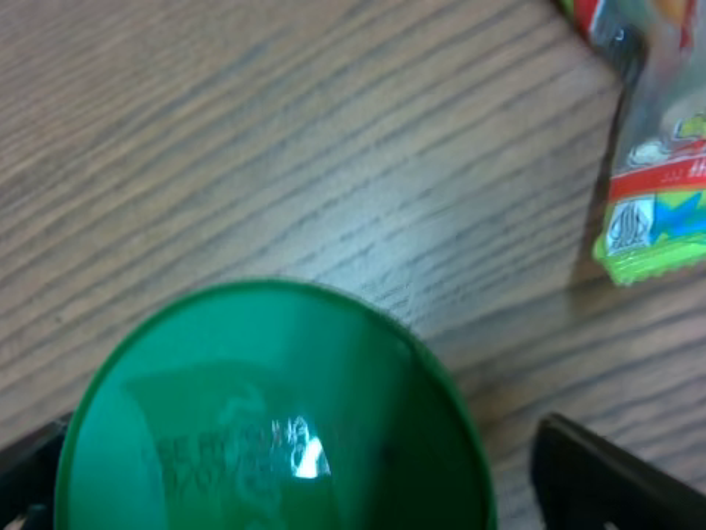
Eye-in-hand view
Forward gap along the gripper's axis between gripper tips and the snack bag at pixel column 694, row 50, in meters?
0.045m along the approach axis.
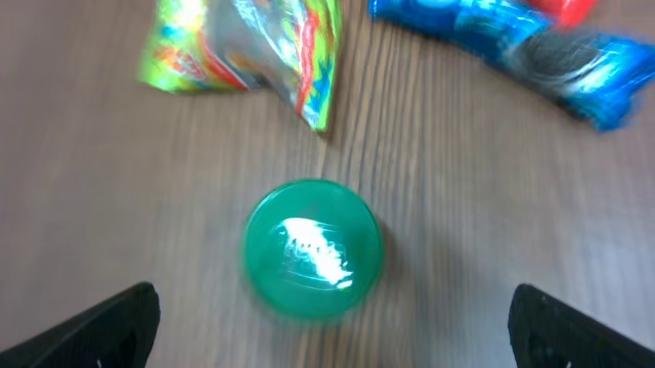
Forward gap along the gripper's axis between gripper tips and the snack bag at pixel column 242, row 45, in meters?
0.158m along the approach axis.
